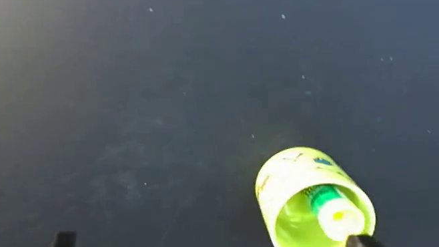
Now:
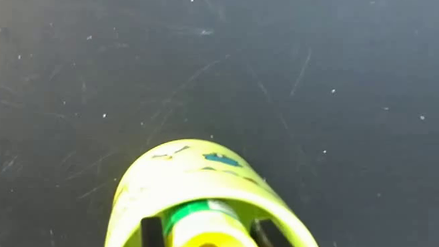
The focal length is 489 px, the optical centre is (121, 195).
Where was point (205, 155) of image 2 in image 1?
[314, 159]
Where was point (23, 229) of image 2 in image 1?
[203, 196]
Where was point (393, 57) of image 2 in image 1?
[410, 101]
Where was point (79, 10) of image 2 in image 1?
[241, 84]
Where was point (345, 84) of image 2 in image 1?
[384, 115]
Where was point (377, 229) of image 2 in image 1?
[402, 191]
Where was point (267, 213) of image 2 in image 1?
[346, 188]
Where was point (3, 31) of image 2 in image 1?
[201, 95]
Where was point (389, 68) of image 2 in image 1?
[409, 106]
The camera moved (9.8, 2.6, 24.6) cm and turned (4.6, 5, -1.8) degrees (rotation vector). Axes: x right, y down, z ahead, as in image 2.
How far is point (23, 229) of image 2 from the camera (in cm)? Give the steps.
Same point in image 1: (203, 196)
Lens distortion: small
With the camera's turn undone = (203, 196) rotated by (-4.6, -5, 1.8) degrees = (159, 237)
Disparity in x = 159 - 23 = 136 px
Pixels from centre = 159 - 121 = 38 px
Depth = (focal length * move right - pixels from centre * move ahead) / disparity = (489 * 9.8 - 38 * 24.6) / 136 = (4792.2 - 934.8) / 136 = 3857.4 / 136 = 28.4 cm
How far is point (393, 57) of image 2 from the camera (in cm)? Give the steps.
Same point in image 1: (410, 101)
Lens distortion: small
With the camera's turn undone = (410, 101) rotated by (-4.6, -5, 1.8) degrees = (354, 152)
Disparity in y = 152 - 57 = 95 px
Pixels from centre = 152 - 195 = -43 px
Depth = (focal length * move down - pixels from centre * move ahead) / disparity = (489 * 2.6 - (-43) * 24.6) / 95 = (1271.4 - (-1057.8)) / 95 = 2329.2 / 95 = 24.5 cm
